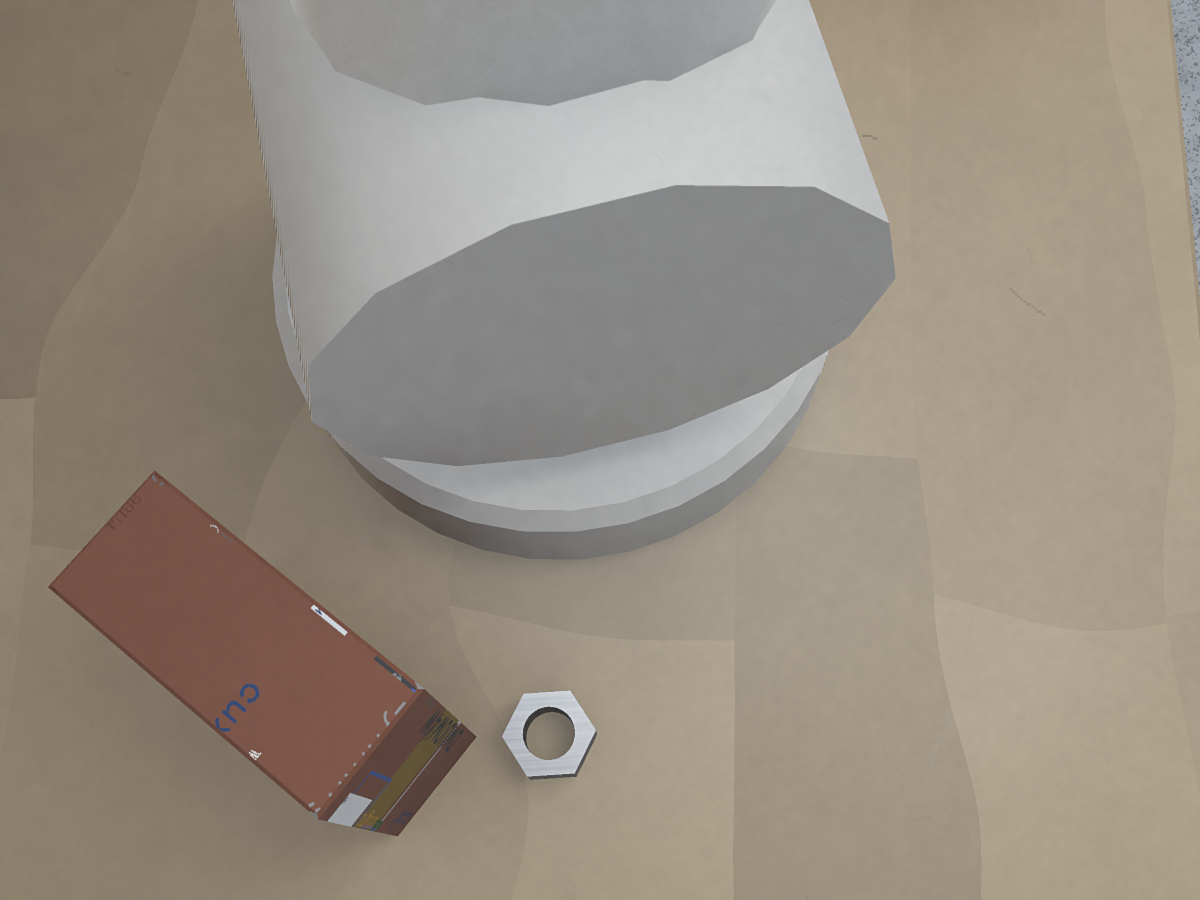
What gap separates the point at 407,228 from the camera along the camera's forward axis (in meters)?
0.194

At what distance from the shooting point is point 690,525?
328 millimetres

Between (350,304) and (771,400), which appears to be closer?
(350,304)

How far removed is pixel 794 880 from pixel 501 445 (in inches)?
4.97

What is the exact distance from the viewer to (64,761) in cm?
32.0

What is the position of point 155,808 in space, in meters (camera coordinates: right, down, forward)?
(-0.107, 0.087, 0.316)

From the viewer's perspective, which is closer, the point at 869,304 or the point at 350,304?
the point at 350,304

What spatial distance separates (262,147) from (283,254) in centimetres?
2.5

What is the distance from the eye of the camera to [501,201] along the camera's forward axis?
18.7 centimetres

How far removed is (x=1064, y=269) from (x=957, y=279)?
2.9 cm

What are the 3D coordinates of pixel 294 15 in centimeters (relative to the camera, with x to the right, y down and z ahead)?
(-5.1, -7.2, 21.7)

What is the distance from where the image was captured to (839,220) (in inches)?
8.27

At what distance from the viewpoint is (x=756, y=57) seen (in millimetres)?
203

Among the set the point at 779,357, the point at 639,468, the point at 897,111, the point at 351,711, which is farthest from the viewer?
the point at 897,111

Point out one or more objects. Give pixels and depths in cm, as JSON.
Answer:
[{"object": "nut", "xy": [526, 717], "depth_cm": 31.0}]

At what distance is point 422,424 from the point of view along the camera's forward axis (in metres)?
0.248

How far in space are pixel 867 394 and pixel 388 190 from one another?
0.592 ft

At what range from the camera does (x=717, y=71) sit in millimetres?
199
